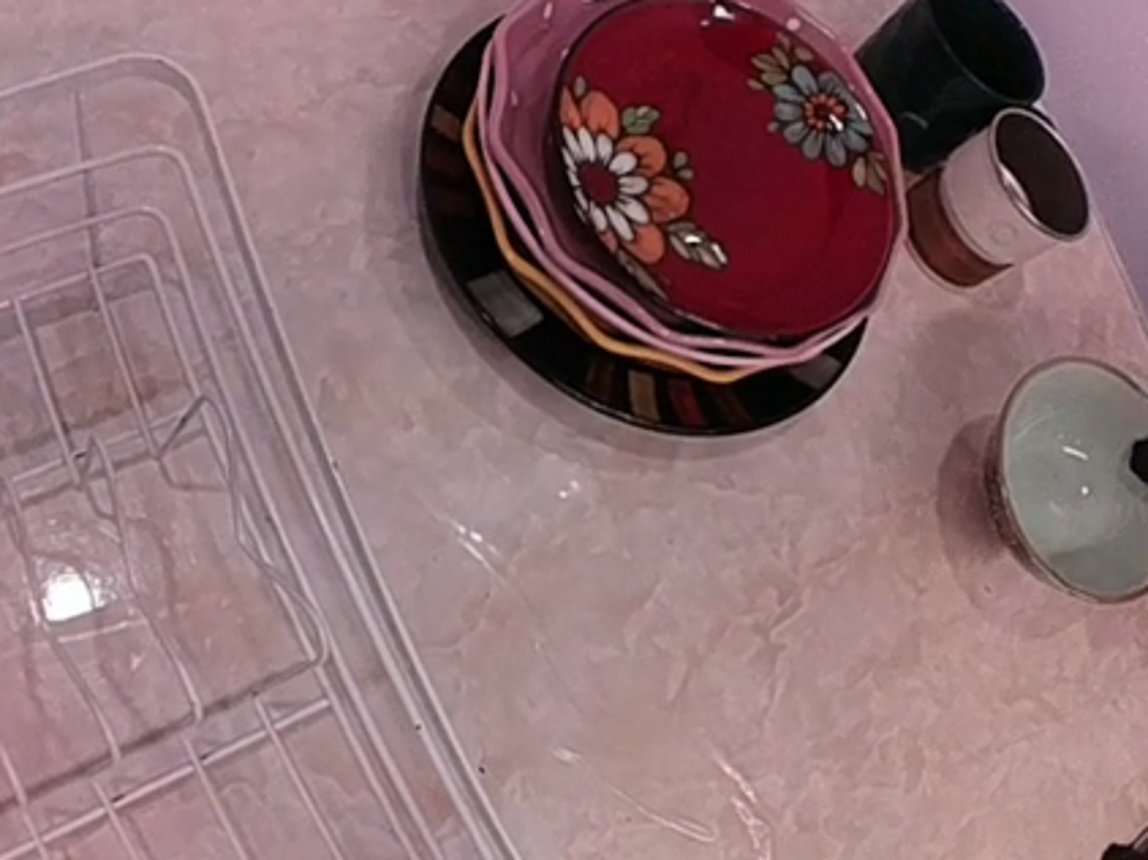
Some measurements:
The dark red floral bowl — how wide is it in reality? Probably around 15.8 centimetres.
